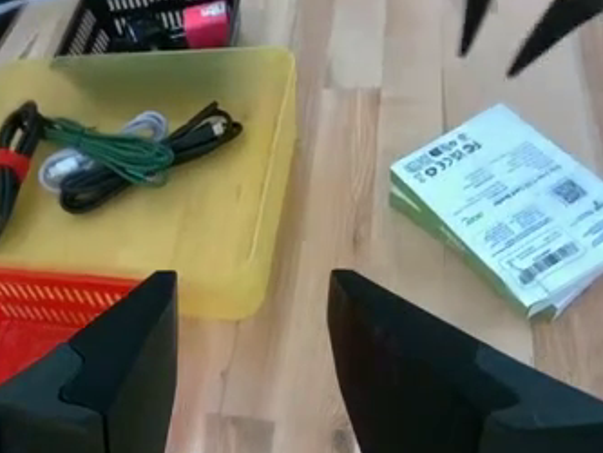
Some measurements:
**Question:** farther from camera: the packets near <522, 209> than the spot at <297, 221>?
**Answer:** Nope

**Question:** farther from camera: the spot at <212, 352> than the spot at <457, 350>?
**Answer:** Yep

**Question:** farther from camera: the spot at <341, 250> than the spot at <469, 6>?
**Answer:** Yep

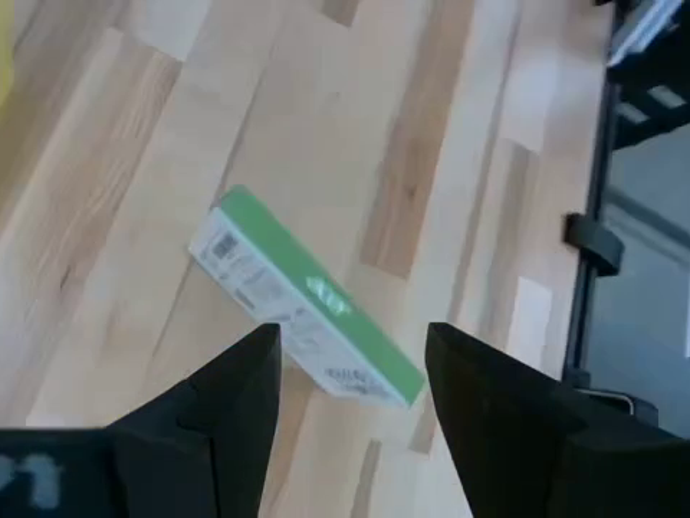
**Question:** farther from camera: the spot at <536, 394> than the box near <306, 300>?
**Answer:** Nope

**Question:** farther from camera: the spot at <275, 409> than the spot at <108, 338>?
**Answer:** Nope

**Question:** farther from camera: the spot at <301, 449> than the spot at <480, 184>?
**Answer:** Nope

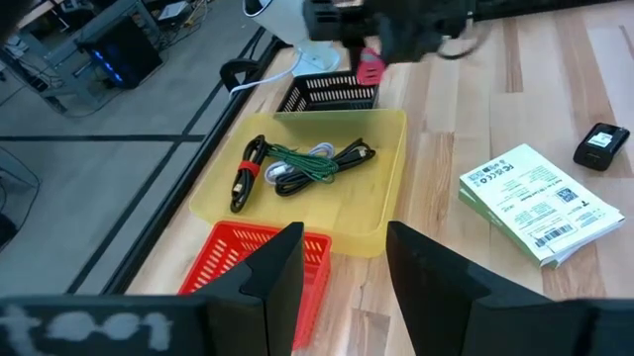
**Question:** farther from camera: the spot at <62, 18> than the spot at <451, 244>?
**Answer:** Yep

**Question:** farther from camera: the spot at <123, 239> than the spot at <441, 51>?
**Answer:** Yep

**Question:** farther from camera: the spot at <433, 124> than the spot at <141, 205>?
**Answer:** Nope

